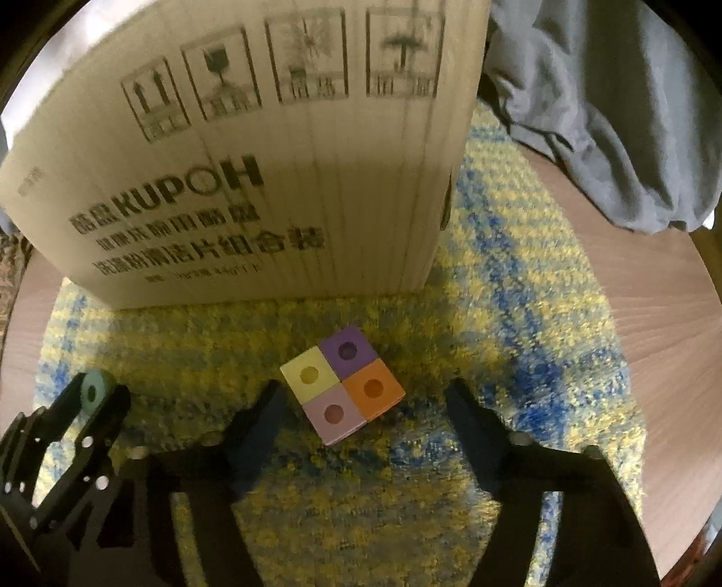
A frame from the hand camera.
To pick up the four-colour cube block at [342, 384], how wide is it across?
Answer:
About 0.04 meters.
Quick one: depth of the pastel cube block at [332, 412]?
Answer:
The depth is 0.11 meters.
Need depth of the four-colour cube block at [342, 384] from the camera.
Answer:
The depth is 0.11 meters.
